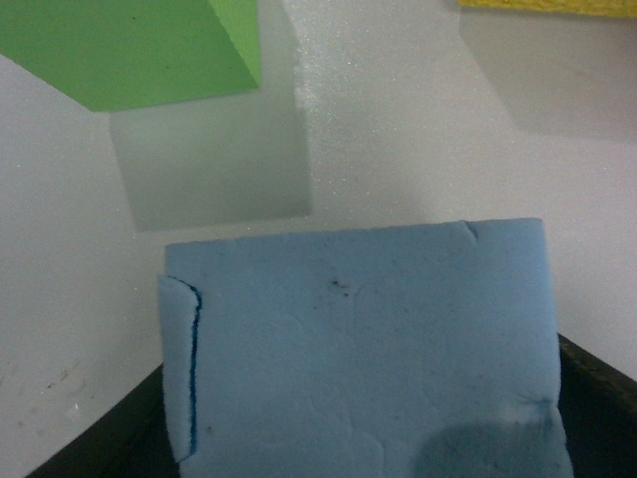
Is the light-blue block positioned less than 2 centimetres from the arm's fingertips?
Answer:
no
